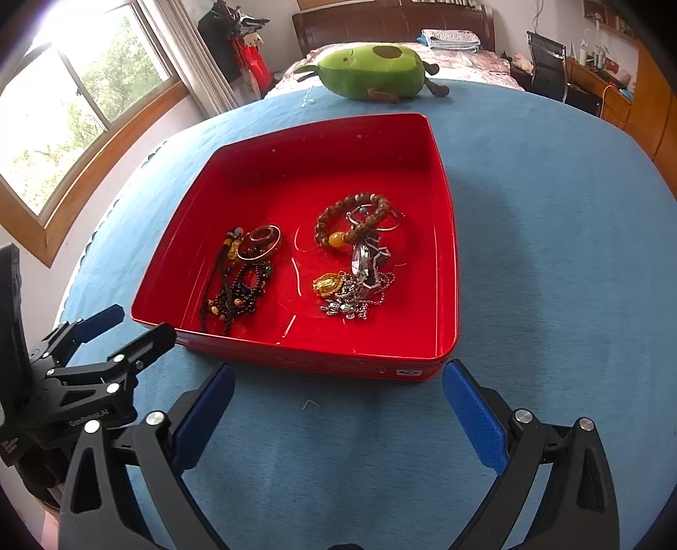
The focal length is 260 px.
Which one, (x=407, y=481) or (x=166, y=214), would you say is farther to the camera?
(x=166, y=214)

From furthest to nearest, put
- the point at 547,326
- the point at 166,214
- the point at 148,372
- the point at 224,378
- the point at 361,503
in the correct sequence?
the point at 166,214
the point at 148,372
the point at 547,326
the point at 361,503
the point at 224,378

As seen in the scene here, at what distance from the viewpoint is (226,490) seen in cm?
15.1

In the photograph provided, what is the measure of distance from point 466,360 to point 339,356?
10.0 cm

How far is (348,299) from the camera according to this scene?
0.652 feet

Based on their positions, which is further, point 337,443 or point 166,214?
point 166,214

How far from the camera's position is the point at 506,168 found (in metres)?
0.230

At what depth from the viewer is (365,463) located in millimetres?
147

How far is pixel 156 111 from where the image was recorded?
105.2cm

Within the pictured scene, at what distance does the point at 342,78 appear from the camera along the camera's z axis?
12.72 inches

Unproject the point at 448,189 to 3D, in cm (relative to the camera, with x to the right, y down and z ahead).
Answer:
(7.1, -6.4, 14.8)

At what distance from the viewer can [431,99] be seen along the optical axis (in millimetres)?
329

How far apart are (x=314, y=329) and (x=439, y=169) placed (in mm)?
155

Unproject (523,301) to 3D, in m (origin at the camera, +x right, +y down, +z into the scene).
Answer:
(0.148, 0.010, 0.169)

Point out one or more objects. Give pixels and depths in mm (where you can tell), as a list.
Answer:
- bangle (260, 241)
- silver chain (351, 304)
- brown bead bracelet (356, 211)
- watch (366, 260): 192 mm
- red tray (448, 253)
- gold charm (326, 284): 208 mm

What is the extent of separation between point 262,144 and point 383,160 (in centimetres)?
14.0

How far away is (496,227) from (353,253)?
13.5cm

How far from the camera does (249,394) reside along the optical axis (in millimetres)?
188
